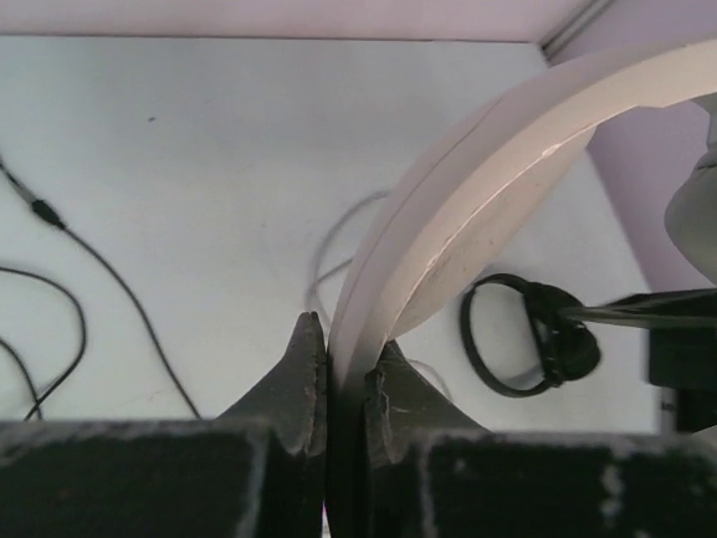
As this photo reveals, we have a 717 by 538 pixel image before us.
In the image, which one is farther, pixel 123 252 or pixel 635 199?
pixel 635 199

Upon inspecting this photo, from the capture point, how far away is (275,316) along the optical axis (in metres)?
0.562

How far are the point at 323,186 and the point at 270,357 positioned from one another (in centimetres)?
21.4

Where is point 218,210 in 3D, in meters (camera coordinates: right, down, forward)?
(-0.151, -0.063, 0.572)

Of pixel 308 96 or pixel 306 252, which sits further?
pixel 308 96

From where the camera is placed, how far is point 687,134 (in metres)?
0.779

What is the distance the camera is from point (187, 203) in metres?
0.560

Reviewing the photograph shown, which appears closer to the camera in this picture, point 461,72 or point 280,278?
point 280,278

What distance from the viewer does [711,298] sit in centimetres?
30.4

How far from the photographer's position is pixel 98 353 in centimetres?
48.0

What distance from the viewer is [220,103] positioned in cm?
61.4

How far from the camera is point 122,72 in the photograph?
57.4cm

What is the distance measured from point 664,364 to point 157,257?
0.444 m

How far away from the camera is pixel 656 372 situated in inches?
13.68

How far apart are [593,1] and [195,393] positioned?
0.829m

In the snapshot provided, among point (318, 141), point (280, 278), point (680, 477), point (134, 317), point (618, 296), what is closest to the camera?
point (680, 477)

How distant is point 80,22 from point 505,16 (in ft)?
1.944

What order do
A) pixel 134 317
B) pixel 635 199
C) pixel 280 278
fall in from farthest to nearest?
pixel 635 199, pixel 280 278, pixel 134 317

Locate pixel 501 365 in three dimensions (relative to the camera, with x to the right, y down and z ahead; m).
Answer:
(0.177, 0.120, 0.666)

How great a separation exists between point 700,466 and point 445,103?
78.6 centimetres

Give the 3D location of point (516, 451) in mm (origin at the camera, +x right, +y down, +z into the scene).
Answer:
(10, 11, 34)

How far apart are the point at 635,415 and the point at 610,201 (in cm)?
33.6

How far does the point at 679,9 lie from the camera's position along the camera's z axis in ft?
2.470
